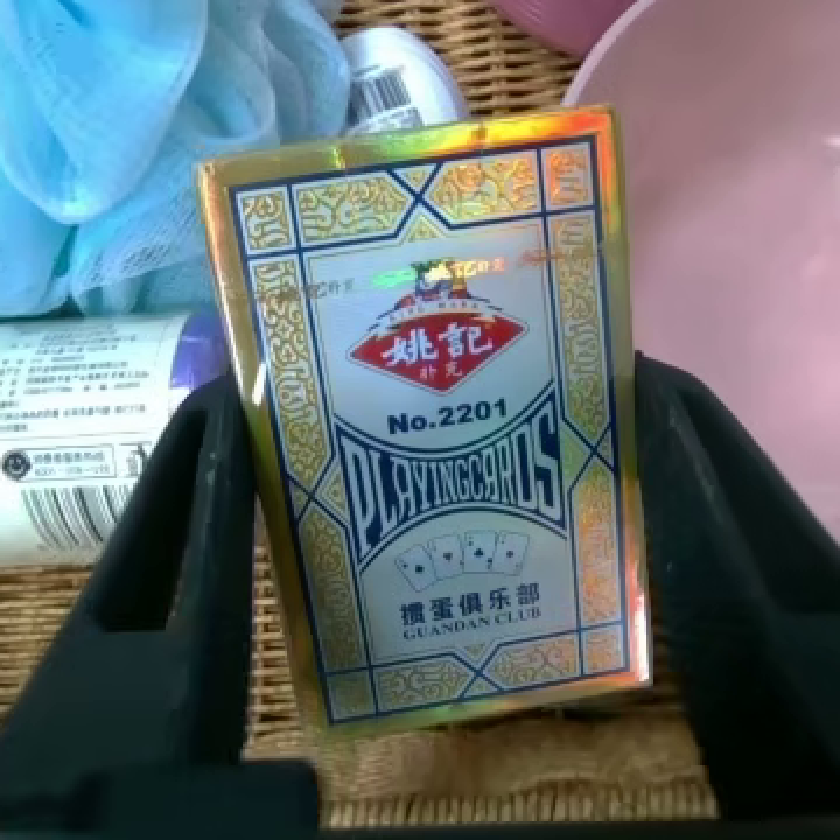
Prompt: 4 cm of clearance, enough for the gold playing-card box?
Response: no

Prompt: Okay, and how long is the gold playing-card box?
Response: 9.0 cm

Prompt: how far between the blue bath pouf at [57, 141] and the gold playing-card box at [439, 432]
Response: 10.3 cm

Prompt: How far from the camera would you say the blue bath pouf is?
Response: 15.1 cm

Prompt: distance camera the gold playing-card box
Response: 11.0 cm

